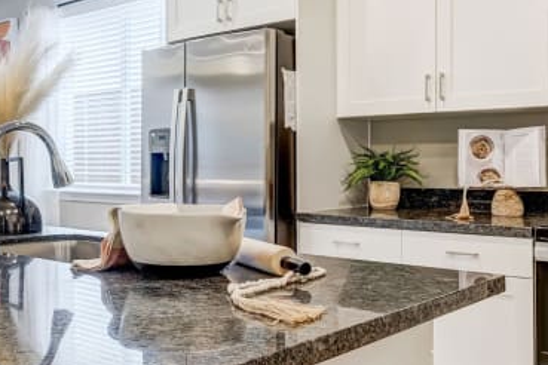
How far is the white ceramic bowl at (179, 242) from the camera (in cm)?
135.7
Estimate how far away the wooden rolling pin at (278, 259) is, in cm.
139.7
